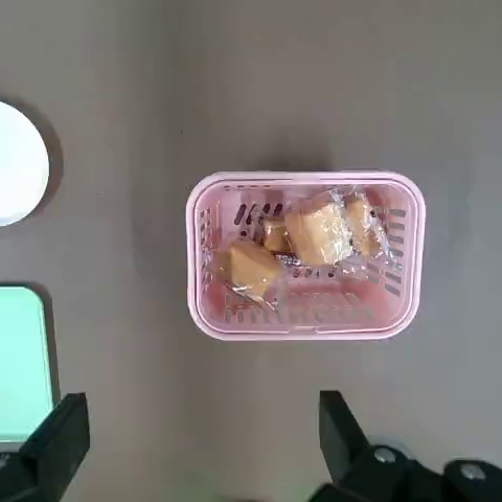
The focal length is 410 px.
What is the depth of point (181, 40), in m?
0.574
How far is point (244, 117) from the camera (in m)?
0.592
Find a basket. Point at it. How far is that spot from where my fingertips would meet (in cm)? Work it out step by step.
Where the fingertips would meet: pixel (207, 394), depth ≈ 15.6 cm
Basket: pixel (301, 313), depth ≈ 55.1 cm
Ahead = object depth - fingertip depth = 55.1 - 15.6 = 39.5 cm
Right of the fingertips ≈ 10.7 cm
Down from the fingertips ≈ 2.7 cm
Total distance = sqrt(ahead^2 + right^2 + down^2) = sqrt(39.5^2 + 10.7^2 + 2.7^2) = 41.0 cm
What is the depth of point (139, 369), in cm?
66.0
